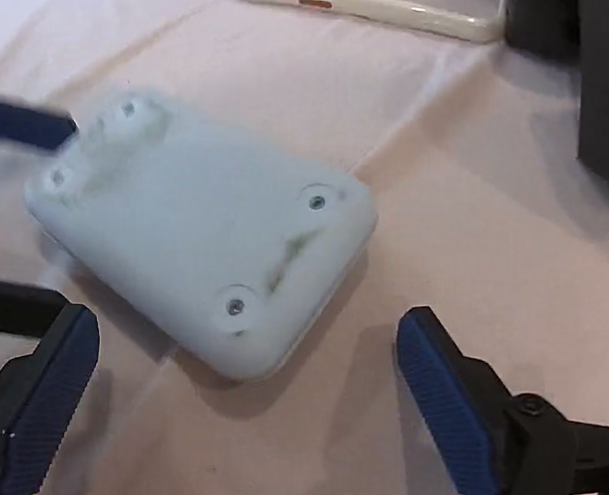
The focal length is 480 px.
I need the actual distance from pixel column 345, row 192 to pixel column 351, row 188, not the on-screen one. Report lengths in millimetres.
About 2 millimetres.
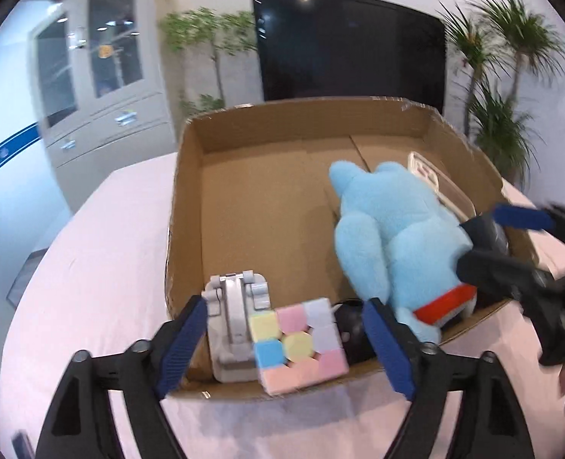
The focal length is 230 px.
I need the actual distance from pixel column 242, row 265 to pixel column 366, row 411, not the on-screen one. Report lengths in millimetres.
About 198 millimetres.
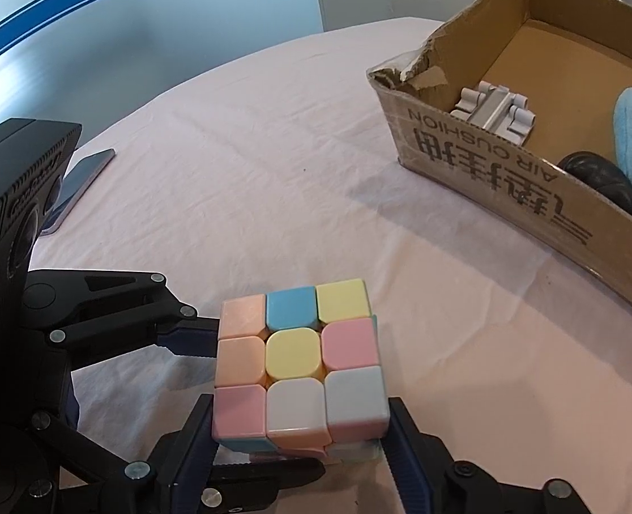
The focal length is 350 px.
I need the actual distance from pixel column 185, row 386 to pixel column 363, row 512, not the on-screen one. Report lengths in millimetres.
About 109 millimetres.
